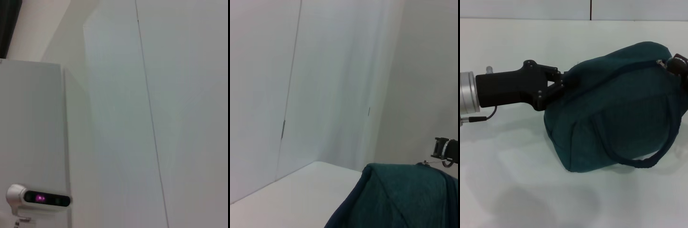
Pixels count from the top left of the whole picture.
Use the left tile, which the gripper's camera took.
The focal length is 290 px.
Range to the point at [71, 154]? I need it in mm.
1310 mm.
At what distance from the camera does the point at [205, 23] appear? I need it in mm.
600 mm.
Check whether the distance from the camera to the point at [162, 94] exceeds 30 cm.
Yes.
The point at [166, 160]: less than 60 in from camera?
Yes.
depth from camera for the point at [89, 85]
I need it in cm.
113.8 cm.
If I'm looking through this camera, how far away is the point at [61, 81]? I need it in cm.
145.0 cm.
